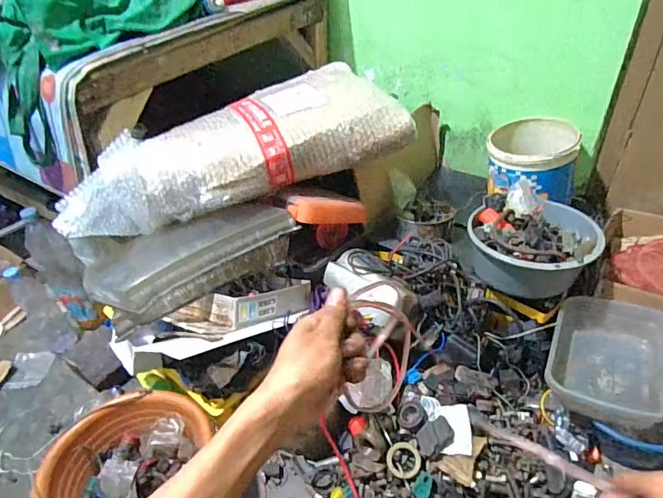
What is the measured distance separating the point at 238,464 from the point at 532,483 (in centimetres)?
62.2

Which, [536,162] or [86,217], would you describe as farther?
[536,162]

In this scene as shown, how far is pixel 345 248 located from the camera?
0.998 metres

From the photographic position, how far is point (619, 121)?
0.999m

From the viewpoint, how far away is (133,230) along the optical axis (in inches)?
35.03

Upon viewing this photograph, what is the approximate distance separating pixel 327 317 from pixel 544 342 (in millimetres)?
641

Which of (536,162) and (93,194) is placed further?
(536,162)

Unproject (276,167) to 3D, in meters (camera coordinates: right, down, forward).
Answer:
(-0.105, -0.152, 0.876)

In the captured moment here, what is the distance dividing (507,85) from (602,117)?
0.700ft

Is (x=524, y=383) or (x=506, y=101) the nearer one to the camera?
(x=524, y=383)

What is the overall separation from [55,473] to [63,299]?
0.516 m

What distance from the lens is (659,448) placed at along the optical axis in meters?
0.710

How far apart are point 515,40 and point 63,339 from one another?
49.12 inches

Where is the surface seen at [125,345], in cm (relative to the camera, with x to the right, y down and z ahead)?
(-36.7, 17.3, 80.3)

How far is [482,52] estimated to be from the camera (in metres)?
1.080

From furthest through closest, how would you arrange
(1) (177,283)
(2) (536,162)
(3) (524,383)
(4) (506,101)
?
1. (4) (506,101)
2. (2) (536,162)
3. (3) (524,383)
4. (1) (177,283)

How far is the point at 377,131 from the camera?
0.908 m

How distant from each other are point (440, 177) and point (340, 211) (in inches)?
17.75

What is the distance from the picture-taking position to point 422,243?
1009 millimetres

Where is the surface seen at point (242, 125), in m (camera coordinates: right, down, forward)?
(-0.171, -0.235, 0.891)

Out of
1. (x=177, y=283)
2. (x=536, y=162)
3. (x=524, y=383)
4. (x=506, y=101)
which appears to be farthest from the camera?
(x=506, y=101)

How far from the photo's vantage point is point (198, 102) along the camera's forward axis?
1.018 metres

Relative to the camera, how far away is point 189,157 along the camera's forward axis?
83.1cm
